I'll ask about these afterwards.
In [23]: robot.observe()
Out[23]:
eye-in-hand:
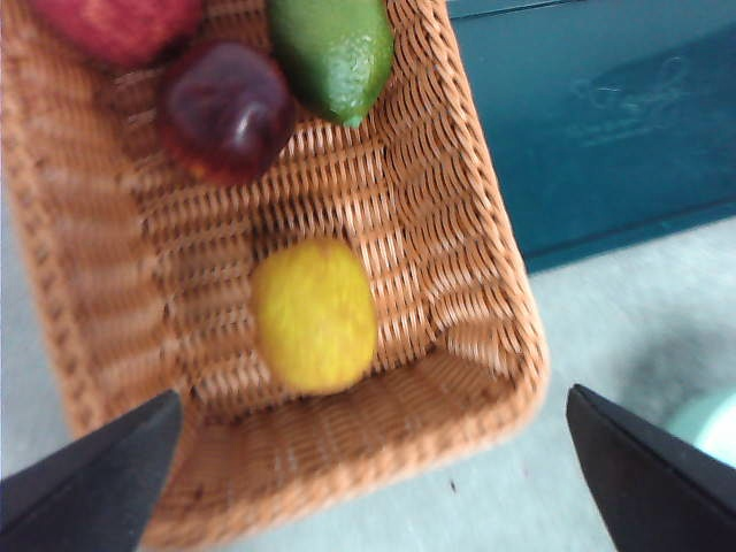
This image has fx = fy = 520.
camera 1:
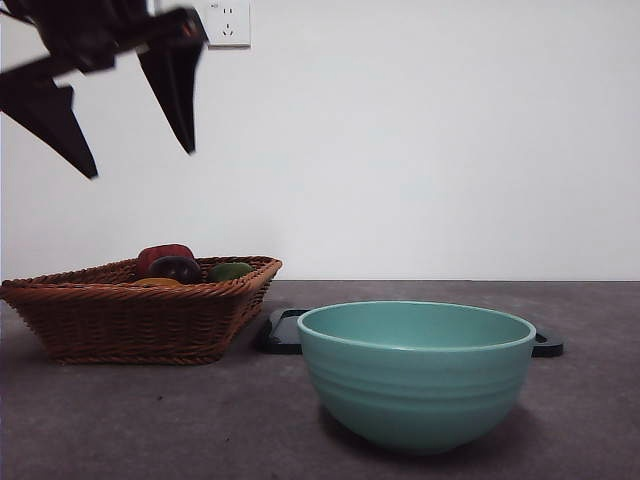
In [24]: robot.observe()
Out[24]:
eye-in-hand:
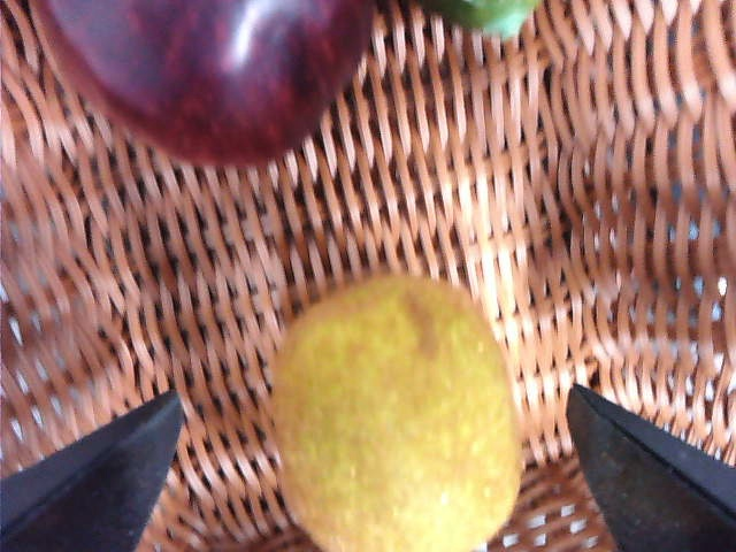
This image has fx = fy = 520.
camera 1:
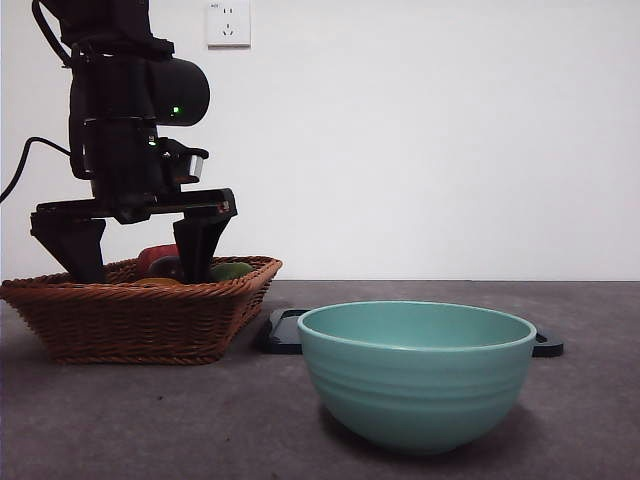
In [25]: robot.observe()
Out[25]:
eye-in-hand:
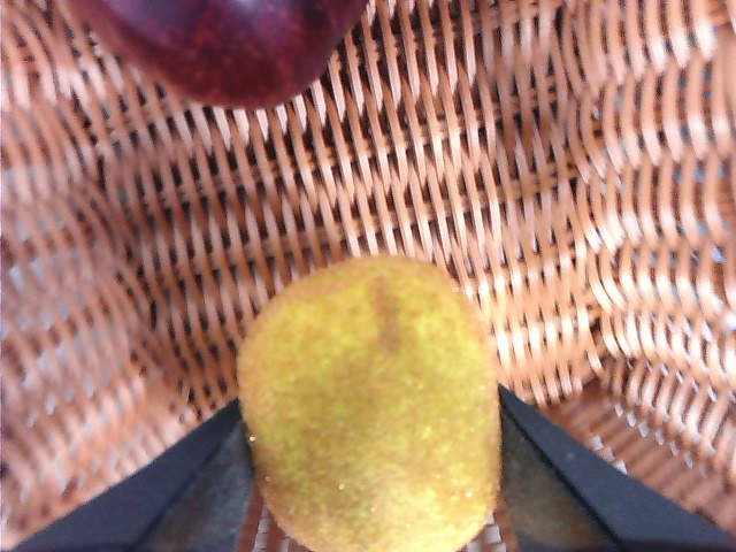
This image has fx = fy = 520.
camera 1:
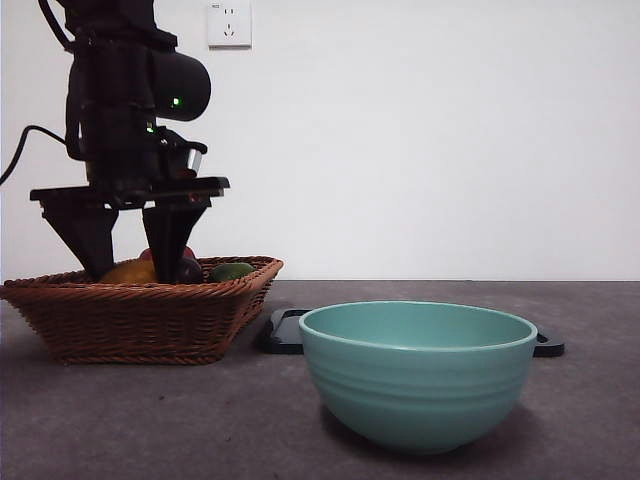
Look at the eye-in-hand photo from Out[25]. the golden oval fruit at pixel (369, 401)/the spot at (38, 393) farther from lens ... The spot at (38, 393)
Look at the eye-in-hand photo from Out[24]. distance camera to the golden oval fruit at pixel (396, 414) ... 4 inches
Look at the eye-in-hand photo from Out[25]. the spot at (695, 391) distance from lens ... 5 inches
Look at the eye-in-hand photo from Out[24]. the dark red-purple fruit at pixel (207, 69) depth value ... 3 inches
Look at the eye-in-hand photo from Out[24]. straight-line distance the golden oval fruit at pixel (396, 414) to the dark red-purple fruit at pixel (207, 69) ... 3 inches
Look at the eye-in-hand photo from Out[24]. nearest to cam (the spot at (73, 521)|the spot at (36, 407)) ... The spot at (73, 521)
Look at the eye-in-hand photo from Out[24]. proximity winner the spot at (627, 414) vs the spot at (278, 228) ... The spot at (627, 414)
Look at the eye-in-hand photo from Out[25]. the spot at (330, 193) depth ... 6 inches
